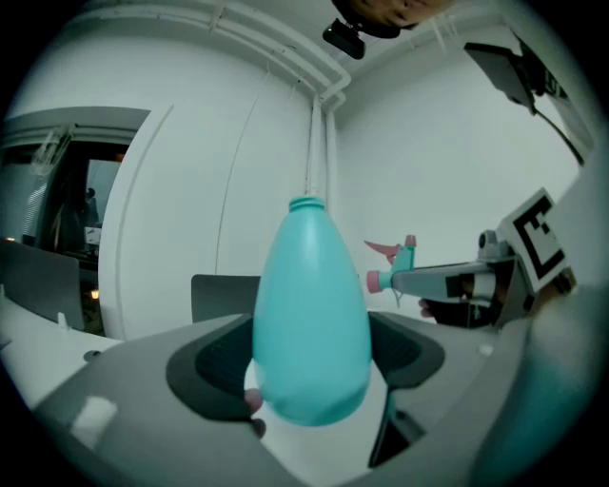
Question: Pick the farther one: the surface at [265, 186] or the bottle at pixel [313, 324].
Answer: the surface at [265, 186]

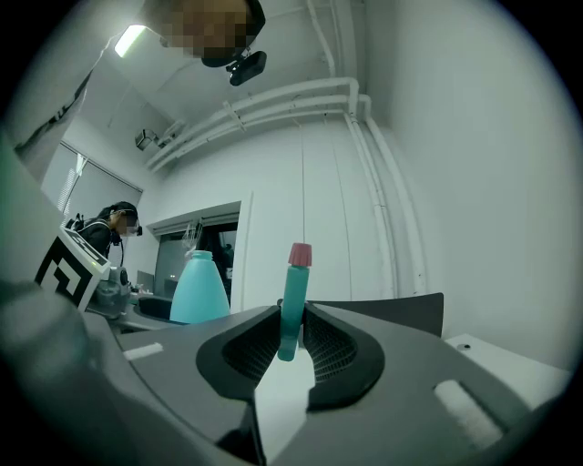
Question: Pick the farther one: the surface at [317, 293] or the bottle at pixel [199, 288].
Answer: the surface at [317, 293]

